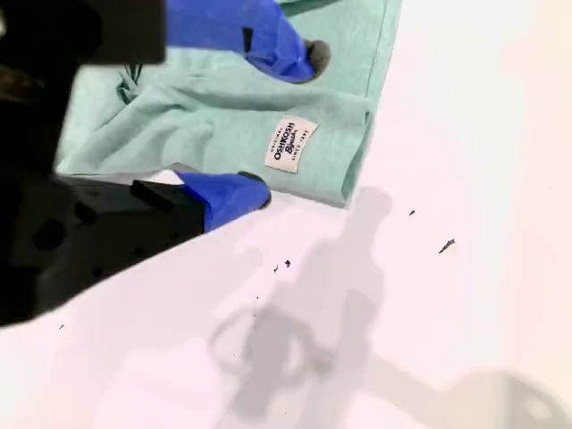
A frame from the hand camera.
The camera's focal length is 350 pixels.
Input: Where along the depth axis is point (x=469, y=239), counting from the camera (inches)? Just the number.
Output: 4.6
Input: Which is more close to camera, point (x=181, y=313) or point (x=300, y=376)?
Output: point (x=300, y=376)
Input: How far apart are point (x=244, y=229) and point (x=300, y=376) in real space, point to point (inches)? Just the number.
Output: 2.9
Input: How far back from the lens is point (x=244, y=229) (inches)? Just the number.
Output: 7.0
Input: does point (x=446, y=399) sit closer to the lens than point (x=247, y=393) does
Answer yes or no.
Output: Yes
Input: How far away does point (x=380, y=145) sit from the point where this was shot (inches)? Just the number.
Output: 5.4
